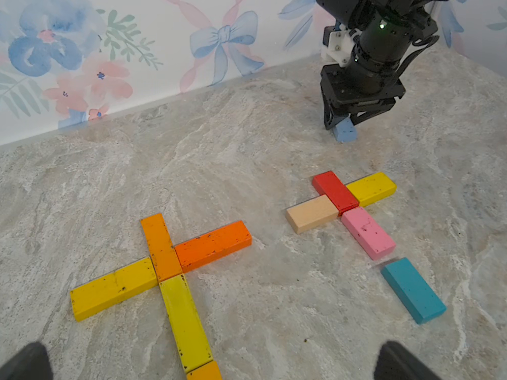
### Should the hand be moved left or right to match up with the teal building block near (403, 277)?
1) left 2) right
2)

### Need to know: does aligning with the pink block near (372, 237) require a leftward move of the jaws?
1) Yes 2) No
2)

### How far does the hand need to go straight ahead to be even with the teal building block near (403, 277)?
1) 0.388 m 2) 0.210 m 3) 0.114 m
2)

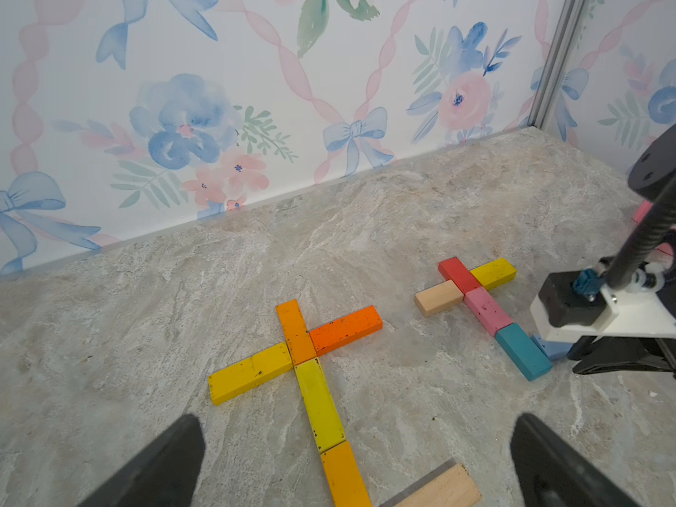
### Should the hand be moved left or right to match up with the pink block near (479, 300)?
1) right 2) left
1)

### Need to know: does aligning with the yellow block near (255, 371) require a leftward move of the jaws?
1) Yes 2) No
1)

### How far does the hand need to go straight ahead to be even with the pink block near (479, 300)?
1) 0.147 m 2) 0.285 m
2)

